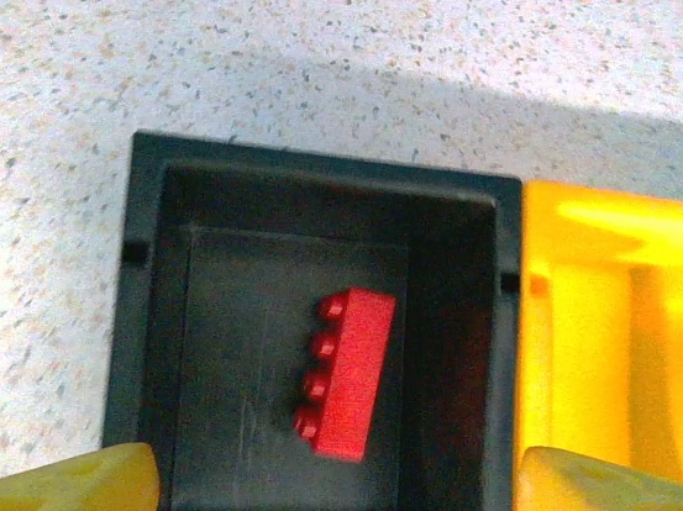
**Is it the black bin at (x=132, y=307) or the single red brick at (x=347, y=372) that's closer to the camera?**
black bin

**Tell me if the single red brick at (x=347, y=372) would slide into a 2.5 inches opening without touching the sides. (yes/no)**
Yes.

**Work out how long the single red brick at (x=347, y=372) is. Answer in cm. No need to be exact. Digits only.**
6

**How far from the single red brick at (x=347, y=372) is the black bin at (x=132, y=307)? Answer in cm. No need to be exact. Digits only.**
9

